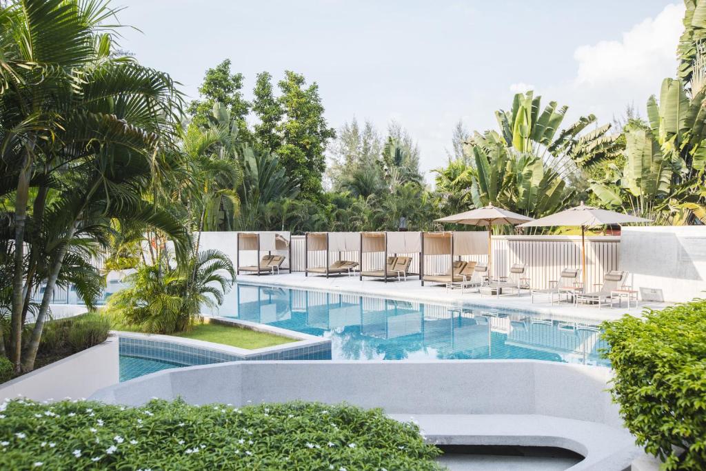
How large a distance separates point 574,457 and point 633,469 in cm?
247

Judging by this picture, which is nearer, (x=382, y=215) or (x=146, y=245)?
(x=146, y=245)

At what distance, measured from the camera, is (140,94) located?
505 cm

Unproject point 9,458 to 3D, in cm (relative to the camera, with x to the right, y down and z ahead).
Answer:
(-174, 113, 281)

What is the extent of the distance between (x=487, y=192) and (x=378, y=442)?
15.8 m

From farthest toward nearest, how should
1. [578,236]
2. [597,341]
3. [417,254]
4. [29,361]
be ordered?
[417,254] > [578,236] > [597,341] > [29,361]

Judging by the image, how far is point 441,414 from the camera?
616 cm

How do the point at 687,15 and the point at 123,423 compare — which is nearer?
the point at 123,423

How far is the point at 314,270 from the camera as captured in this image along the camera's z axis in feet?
66.6

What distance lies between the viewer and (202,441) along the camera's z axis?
3361 millimetres

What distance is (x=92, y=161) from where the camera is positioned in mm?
5281

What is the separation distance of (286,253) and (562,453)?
17.3 meters

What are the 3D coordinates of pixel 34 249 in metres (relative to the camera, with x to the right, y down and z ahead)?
(-2.98, 0.13, 5.20)

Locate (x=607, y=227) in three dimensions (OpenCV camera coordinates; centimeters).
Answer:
(1072, -32, 2338)

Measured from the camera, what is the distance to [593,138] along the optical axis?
18.6m

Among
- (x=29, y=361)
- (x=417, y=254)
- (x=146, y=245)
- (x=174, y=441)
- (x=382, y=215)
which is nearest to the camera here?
(x=174, y=441)

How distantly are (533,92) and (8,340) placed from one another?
17.3 meters

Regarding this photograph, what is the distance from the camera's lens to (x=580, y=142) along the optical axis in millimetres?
18656

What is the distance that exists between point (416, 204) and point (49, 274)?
20.6 meters

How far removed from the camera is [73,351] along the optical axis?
19.2 feet

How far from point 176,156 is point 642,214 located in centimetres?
1433

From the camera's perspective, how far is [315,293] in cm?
1641

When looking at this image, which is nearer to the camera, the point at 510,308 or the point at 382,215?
the point at 510,308
